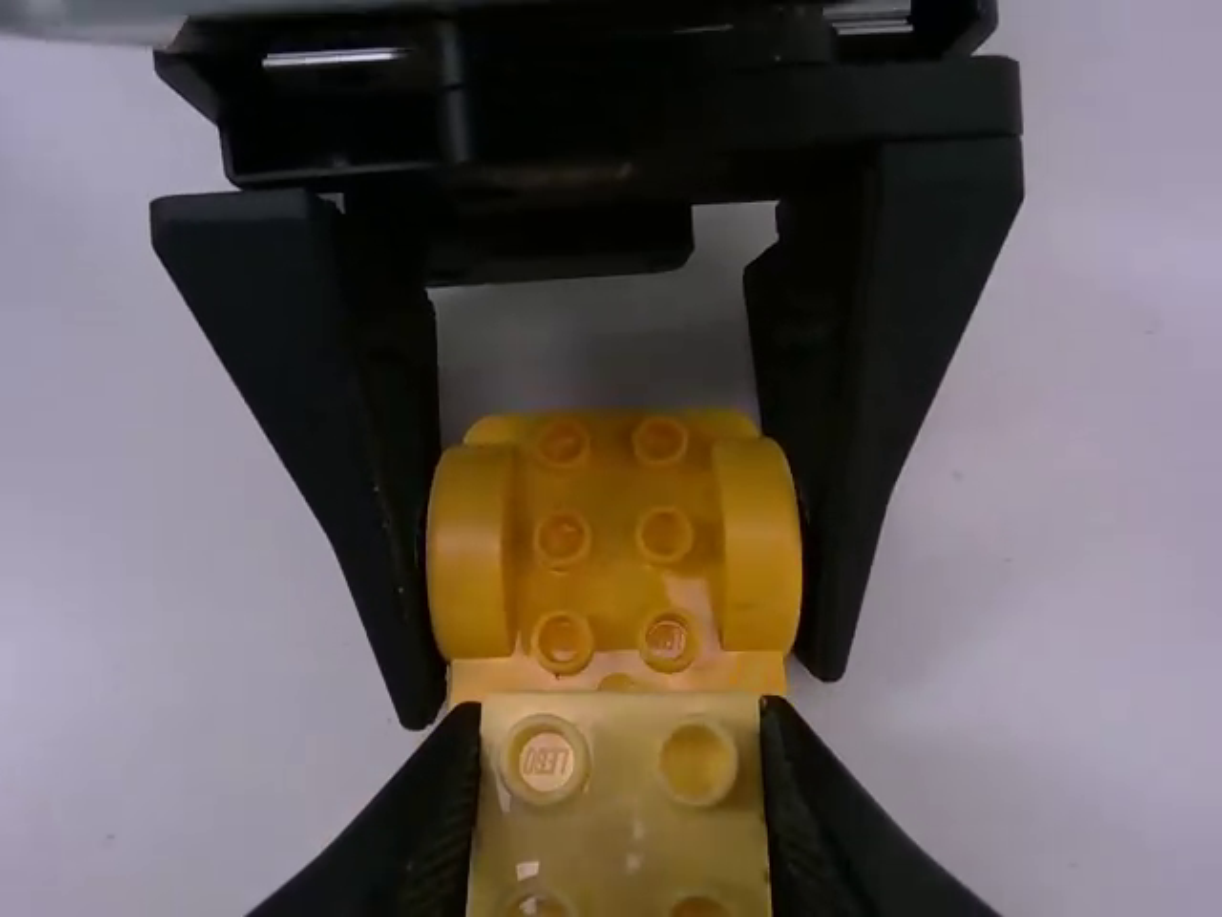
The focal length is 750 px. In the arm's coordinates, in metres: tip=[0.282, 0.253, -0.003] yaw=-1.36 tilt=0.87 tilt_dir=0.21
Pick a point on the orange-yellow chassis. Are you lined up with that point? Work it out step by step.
Orange-yellow chassis: at (615, 518)
Spot straight below the gripper: (618, 742)
Error right in the picture ~ 0.001 m
Error up in the picture ~ 0.032 m
Picture right, in the arm's axes = (cos(yaw), sin(yaw)) = (cos(-1.36), sin(-1.36)) = (0.209, -0.978)
Picture up, in the arm's axes = (-sin(yaw), cos(yaw)) = (0.978, 0.209)
Move = error right * picture right + error up * picture up = 0.001 * (0.209, -0.978) + 0.032 * (0.978, 0.209) = (0.032, 0.006) m
New position = tip + move = (0.282, 0.253) + (0.032, 0.006) = (0.314, 0.259) m
Length of the move = sqrt(0.032**2 + 0.006**2) = 0.033 m
Lined up (within 0.02 m)? 0.033 >= 0.02, so no
